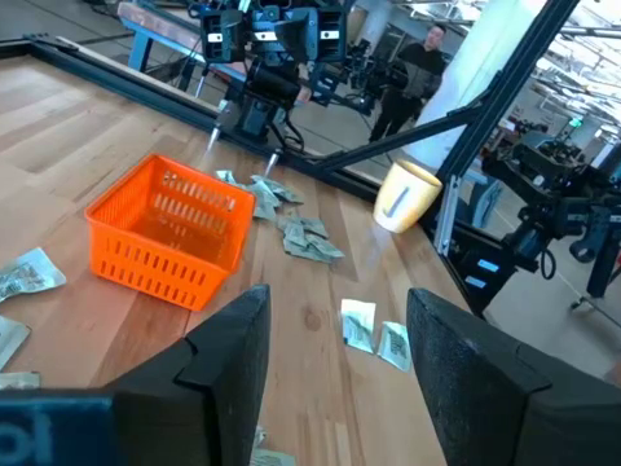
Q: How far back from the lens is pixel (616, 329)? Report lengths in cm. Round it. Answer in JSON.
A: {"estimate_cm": 303}
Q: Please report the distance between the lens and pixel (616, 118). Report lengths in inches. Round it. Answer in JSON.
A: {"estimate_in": 131}
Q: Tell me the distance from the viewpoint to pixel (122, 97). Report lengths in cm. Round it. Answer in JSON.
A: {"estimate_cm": 68}
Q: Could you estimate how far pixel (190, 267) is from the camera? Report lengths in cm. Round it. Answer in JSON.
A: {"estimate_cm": 30}
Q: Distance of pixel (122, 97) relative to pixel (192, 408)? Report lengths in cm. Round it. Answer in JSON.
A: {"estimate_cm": 73}
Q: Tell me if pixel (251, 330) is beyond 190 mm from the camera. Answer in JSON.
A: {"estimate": false}
